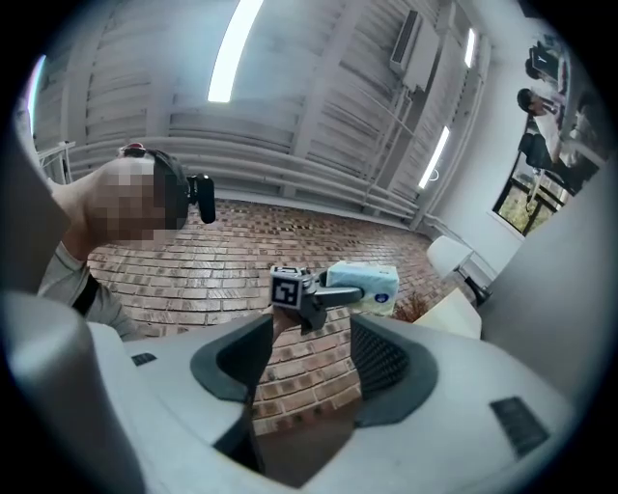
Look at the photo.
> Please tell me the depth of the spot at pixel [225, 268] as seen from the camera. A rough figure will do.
approximately 64 cm
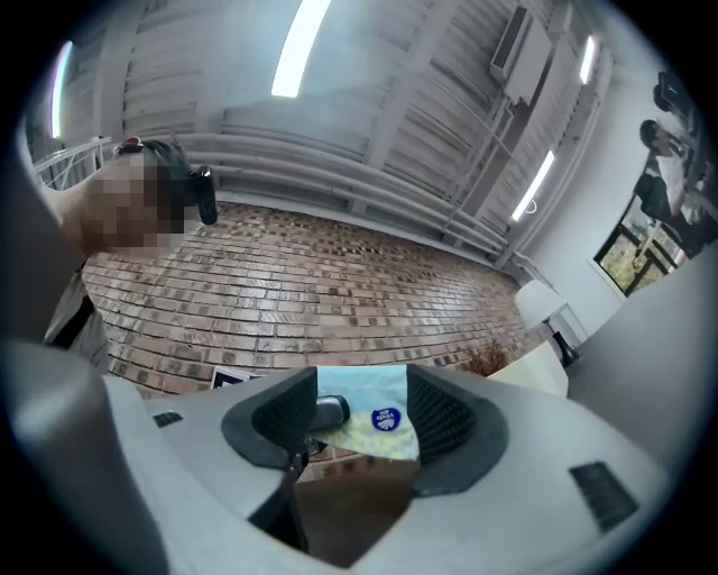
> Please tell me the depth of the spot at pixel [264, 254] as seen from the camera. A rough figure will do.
approximately 80 cm
